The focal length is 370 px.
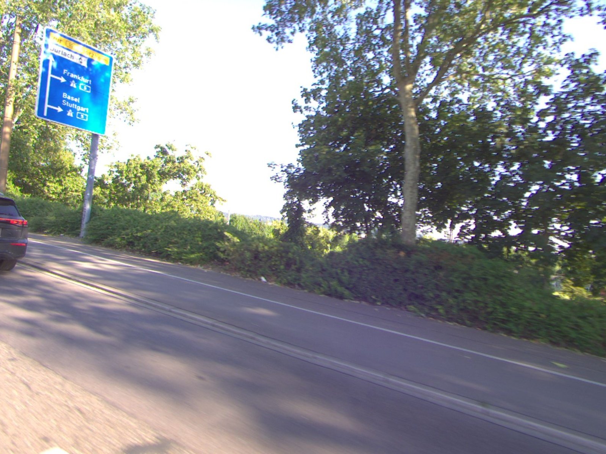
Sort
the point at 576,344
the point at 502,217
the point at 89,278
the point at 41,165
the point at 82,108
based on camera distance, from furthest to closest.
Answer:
the point at 41,165, the point at 82,108, the point at 502,217, the point at 89,278, the point at 576,344

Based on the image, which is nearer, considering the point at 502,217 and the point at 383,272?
the point at 383,272

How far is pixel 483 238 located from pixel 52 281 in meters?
11.0

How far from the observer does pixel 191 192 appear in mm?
25895

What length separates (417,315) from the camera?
8.18 meters

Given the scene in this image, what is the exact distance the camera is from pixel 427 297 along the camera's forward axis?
27.4 ft

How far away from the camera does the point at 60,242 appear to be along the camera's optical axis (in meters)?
15.3

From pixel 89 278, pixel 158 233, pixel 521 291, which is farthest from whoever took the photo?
pixel 158 233

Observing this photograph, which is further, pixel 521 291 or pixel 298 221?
pixel 298 221

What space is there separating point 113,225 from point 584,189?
602 inches

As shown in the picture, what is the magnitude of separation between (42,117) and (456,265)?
15.7 m

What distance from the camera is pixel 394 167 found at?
1460 cm

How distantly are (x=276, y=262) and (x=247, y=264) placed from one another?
876 millimetres

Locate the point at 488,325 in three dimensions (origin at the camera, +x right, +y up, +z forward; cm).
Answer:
(386, -197, 764)

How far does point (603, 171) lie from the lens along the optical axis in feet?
30.5

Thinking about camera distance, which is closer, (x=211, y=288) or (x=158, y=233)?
(x=211, y=288)

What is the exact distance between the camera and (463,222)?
11.0 m

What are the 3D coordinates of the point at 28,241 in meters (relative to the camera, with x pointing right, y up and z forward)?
(-5.21, -0.28, 7.25)

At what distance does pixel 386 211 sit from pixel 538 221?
18.8ft

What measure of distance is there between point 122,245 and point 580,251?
48.7 feet

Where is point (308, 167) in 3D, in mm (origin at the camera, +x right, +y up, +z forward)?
(192, 1842, 11990)

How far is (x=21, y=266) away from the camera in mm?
7257

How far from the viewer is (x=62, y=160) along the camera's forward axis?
107 feet
